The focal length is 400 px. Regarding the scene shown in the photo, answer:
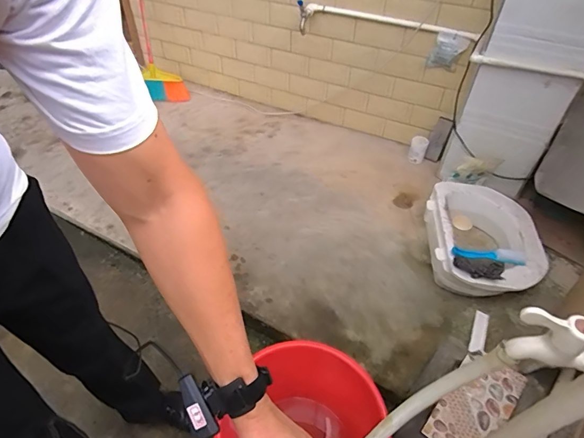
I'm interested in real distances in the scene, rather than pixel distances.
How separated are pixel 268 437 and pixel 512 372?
102.3cm

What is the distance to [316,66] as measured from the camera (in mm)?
1883

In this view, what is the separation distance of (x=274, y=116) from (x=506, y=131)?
1.06 meters

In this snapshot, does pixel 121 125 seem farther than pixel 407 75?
No

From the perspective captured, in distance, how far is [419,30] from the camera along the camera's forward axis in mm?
1560

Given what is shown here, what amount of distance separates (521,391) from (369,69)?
1.34 m

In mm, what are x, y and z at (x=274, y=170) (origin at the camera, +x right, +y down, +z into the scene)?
(-81, -215, 1785)

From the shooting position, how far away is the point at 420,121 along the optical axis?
182.7 centimetres

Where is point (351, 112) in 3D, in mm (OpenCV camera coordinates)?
(285, -515, 1946)

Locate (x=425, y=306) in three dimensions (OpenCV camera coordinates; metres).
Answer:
(0.447, 0.296, 1.367)

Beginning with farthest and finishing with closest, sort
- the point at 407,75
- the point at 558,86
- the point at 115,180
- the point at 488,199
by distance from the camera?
the point at 407,75
the point at 488,199
the point at 558,86
the point at 115,180

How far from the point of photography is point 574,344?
356 millimetres

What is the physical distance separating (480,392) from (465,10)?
4.142ft

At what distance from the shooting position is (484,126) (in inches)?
63.78

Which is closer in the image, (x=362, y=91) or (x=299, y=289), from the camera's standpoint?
(x=299, y=289)

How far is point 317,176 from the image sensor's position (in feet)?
5.86

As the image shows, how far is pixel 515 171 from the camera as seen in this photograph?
165.4 centimetres

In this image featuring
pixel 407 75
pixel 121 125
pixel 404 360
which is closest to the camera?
pixel 121 125

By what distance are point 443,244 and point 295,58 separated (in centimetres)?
112.7

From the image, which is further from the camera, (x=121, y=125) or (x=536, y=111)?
(x=536, y=111)

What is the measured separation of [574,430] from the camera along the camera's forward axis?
0.94 meters

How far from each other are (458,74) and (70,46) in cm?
161.2

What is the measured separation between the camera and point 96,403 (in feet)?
3.96
